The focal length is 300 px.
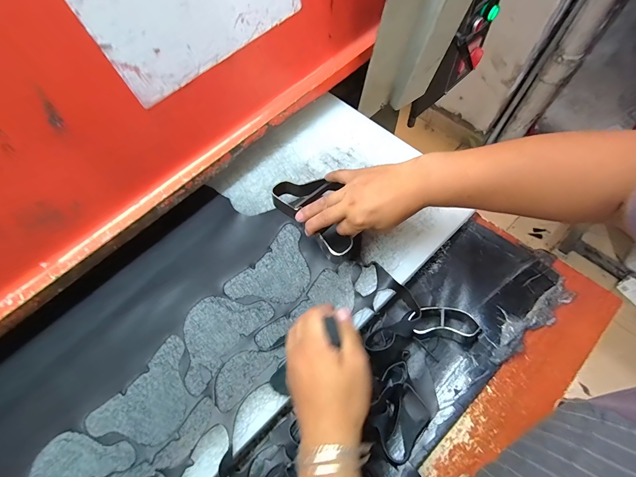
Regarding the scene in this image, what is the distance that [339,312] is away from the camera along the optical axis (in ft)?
1.004

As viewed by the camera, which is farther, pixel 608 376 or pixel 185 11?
pixel 608 376

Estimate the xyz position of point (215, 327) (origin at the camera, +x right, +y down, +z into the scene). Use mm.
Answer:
(-138, 119, 402)

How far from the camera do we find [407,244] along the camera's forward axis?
43.1 centimetres

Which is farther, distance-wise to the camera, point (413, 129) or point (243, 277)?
point (413, 129)

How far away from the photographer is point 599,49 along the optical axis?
4.052 feet

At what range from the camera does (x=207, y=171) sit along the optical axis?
439 mm

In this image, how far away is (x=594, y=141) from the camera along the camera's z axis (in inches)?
10.79

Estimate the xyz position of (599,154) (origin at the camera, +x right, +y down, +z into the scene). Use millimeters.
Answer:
(253, -75, 270)

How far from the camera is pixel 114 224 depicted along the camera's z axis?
0.399m

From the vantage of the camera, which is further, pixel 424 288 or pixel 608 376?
pixel 608 376

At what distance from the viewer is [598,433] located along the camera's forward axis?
18.7cm

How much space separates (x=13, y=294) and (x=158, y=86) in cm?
30.8

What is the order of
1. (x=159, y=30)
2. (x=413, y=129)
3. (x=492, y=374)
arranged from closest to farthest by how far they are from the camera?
1. (x=159, y=30)
2. (x=492, y=374)
3. (x=413, y=129)

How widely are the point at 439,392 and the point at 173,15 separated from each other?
511 millimetres

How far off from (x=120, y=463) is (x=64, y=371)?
0.138m

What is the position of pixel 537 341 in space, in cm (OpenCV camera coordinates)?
(27.8, 13.1, 38.1)

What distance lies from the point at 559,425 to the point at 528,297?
231mm

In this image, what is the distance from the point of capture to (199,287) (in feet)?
1.401

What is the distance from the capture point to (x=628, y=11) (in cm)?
109.5

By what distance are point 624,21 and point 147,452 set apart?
74.04 inches

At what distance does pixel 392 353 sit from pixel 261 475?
0.683 feet

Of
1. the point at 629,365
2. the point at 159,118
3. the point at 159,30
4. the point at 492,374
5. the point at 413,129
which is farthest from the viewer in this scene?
the point at 413,129
